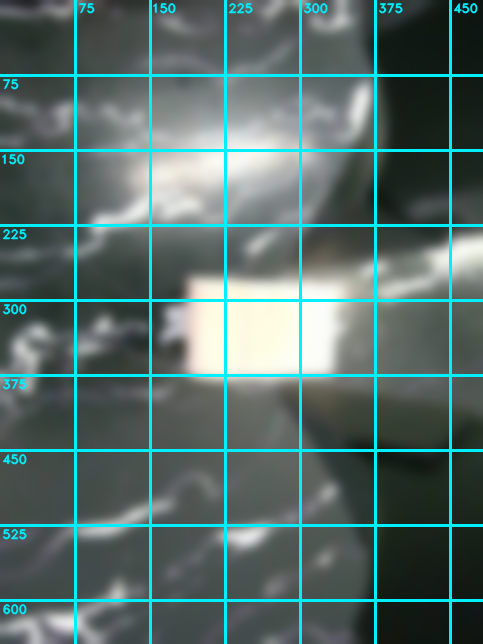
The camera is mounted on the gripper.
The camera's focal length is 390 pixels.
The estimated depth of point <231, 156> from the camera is 19.3cm.
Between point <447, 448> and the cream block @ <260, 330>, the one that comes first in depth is point <447, 448>.
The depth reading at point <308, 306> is 17.5cm.
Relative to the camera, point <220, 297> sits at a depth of 16.5cm.
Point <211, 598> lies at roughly 21.1cm from the camera.
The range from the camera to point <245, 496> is 21.1cm.
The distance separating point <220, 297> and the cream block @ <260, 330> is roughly 2.2cm.
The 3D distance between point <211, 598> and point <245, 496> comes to 5.9cm.
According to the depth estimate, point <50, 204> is 17.4cm from the camera.
